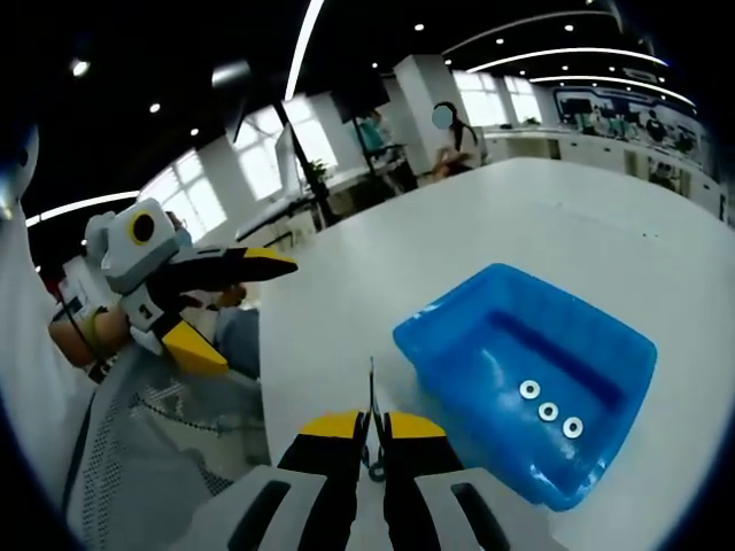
Say the depth of the spot at (260,108). Answer: ~287.7 centimetres
which one is more distant the spot at (353,200) or the spot at (326,132) Answer: The spot at (326,132)
For the spot at (459,455) and the spot at (270,308), which is farther from the camera? Answer: The spot at (270,308)
Going by depth from the camera, is the spot at (337,398) the nearer one relative to the spot at (571,209)? (yes/no) Answer: Yes
